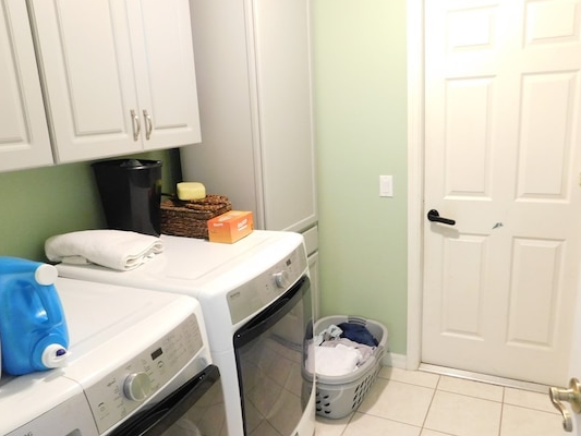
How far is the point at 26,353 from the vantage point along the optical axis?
86 cm

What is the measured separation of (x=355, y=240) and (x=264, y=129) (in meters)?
0.88

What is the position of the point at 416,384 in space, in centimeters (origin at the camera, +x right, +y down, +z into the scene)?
(67, 89, 238)

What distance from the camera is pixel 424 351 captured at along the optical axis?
253 centimetres

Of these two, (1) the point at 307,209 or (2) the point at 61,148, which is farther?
(1) the point at 307,209

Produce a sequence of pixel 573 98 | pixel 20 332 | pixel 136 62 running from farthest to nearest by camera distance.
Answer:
pixel 573 98 > pixel 136 62 > pixel 20 332

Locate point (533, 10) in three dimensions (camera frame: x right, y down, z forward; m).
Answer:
(1.05, -0.89, 1.95)

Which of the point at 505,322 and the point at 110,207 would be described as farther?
the point at 505,322

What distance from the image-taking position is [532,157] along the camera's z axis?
2.07 m

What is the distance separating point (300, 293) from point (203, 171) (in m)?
0.78

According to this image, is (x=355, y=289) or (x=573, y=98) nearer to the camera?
(x=573, y=98)

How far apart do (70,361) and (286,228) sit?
1328mm

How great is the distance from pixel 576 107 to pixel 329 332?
5.22ft

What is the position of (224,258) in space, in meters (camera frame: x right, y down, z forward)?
(-0.22, 0.14, 1.53)

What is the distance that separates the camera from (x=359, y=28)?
2238mm

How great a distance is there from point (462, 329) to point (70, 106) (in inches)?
82.9

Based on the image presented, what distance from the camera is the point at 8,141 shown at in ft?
3.94

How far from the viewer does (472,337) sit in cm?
239

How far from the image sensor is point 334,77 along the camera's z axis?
7.70 feet

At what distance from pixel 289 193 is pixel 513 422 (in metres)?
1.49

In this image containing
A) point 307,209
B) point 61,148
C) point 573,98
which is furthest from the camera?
point 307,209

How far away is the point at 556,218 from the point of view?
208 centimetres

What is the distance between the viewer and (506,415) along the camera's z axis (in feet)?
6.88
